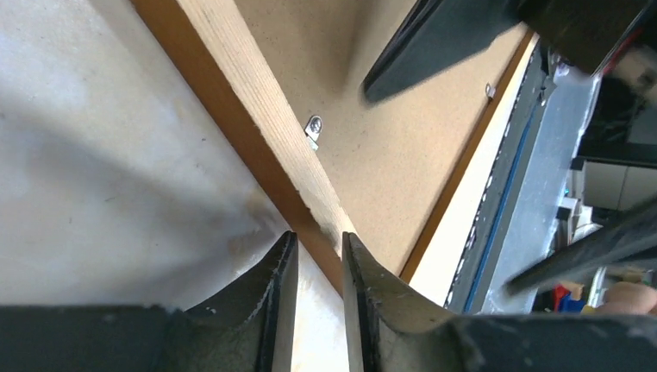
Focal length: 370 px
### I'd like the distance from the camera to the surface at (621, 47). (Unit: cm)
13.5 centimeters.

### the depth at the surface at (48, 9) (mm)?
81 millimeters.

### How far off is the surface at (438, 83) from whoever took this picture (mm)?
231 millimeters.

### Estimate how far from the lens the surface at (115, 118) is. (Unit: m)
0.096 meters.

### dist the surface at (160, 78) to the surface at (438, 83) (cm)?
17.4 centimeters.

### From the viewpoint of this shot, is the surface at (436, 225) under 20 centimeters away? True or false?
False.

